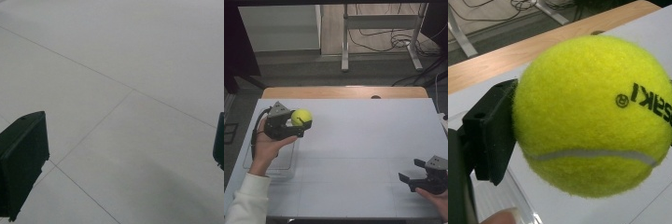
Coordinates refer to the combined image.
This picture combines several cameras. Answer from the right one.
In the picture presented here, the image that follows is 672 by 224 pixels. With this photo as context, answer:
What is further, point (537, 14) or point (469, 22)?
point (537, 14)

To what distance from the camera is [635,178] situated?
82 mm

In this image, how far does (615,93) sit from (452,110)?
310 millimetres

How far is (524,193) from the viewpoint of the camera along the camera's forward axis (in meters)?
0.241

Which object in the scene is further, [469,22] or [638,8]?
[469,22]

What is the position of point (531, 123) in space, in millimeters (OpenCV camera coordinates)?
(-11, 5, 86)

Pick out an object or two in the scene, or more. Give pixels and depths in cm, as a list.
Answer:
- yellow tennis ball [592,114]: 7.5 cm

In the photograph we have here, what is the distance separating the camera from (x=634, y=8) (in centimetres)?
59.2

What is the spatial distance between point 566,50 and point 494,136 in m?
0.043

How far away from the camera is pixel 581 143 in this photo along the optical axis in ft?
0.252

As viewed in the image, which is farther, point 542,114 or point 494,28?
point 494,28

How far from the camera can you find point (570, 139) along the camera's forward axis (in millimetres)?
78

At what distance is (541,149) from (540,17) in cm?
216.1

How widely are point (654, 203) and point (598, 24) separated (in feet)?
1.477

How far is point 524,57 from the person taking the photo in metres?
0.448

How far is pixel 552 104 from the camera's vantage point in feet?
0.262

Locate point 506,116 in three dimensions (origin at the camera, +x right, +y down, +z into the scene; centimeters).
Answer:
(-2.3, 0.2, 9.3)

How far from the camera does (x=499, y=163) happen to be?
0.086 metres
